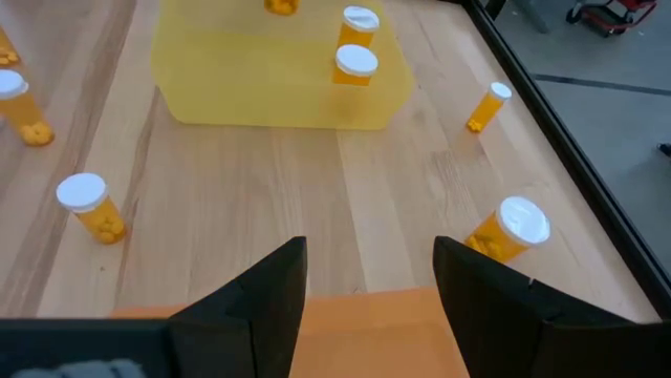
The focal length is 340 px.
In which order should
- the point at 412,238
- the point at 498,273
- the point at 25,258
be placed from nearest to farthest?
the point at 498,273 < the point at 25,258 < the point at 412,238

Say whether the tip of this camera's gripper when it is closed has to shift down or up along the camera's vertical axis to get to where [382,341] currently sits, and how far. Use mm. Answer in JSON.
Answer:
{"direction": "down", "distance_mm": 99}

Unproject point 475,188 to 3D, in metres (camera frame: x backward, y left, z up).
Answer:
(-0.379, -0.155, 0.003)

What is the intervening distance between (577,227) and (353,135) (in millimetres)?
271

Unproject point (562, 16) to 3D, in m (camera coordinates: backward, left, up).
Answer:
(-2.919, -1.956, 1.516)

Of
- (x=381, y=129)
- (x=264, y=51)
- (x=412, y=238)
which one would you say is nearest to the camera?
(x=412, y=238)

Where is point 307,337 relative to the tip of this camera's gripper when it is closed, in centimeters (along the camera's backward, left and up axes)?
(-14.5, 3.3, -9.1)

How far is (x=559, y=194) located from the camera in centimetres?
40.2

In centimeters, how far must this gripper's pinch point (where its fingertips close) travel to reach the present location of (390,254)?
20.7

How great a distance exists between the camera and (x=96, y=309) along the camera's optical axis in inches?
9.24

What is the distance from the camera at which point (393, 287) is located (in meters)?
0.292

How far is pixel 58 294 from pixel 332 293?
7.72 inches

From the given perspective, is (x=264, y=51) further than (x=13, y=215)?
Yes

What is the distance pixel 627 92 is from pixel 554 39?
2.159 ft

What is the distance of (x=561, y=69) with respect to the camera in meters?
2.383

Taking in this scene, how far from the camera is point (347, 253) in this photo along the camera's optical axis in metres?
0.300

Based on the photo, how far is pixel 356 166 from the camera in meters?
0.360

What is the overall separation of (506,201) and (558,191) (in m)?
0.169

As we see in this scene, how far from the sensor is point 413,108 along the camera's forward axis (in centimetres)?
43.5

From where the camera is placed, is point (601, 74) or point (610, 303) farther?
point (601, 74)

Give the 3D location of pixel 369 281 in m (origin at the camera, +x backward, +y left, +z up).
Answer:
(-0.290, -0.028, -0.077)

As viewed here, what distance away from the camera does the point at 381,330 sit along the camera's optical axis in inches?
10.57

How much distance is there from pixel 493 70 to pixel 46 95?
22.54 inches

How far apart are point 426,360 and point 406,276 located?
6.8 cm

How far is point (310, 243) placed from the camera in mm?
299

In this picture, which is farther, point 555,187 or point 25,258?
point 555,187

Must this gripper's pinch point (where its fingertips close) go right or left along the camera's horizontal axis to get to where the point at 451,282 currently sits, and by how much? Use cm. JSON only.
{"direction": "right", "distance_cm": 2.0}
